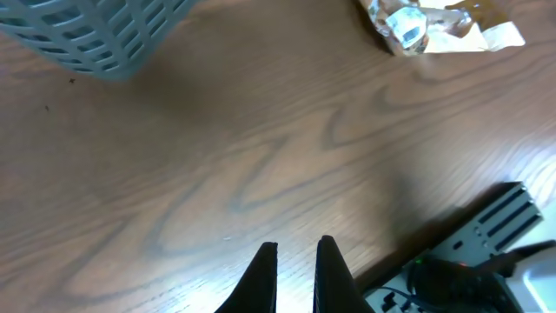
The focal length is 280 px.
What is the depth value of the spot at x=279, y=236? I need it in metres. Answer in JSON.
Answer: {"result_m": 0.330}
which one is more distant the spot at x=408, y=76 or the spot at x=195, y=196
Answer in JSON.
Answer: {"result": "spot at x=408, y=76"}
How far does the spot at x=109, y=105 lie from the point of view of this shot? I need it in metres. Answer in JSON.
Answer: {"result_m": 0.313}
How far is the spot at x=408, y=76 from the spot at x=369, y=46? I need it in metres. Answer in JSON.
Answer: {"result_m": 0.071}
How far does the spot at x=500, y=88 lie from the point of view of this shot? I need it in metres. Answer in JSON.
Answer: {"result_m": 0.432}
